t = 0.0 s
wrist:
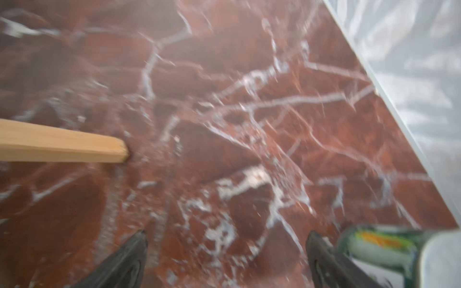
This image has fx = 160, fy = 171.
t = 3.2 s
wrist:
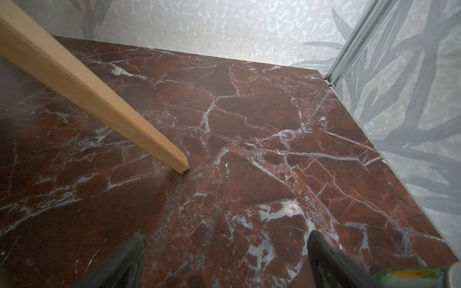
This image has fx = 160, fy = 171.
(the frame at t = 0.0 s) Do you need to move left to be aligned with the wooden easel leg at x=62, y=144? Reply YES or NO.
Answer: YES
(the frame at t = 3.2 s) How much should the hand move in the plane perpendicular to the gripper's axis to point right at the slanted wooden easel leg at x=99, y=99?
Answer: Just 7.6 cm left and 6.7 cm up.
